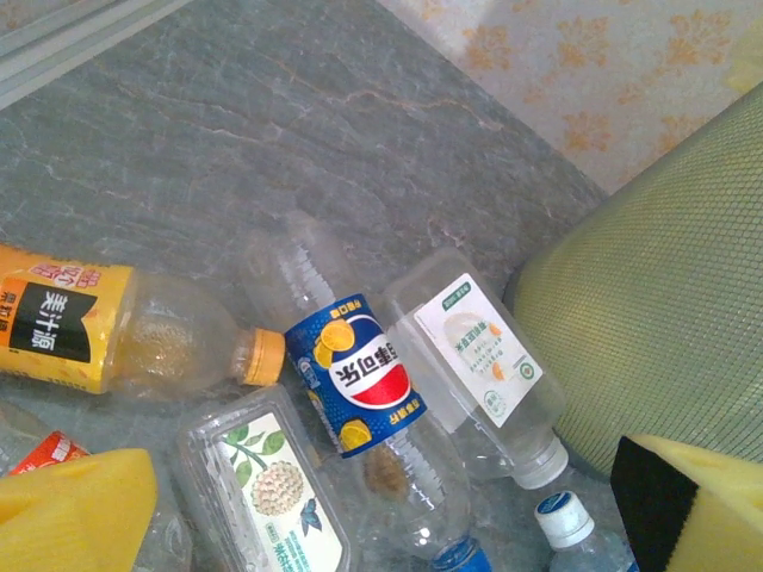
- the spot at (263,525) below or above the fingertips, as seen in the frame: Below.
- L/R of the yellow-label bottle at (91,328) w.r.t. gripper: Left.
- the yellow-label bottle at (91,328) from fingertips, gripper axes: Left: 0.125 meters, down: 0.031 meters, forward: 0.101 meters.
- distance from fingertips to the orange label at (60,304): 0.173 meters.
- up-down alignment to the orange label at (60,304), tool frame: Down: 0.021 meters.
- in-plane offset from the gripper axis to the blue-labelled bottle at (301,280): Left: 0.046 meters, down: 0.040 meters.
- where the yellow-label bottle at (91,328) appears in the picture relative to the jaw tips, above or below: Above.
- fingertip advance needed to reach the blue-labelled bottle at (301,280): 0.170 meters.
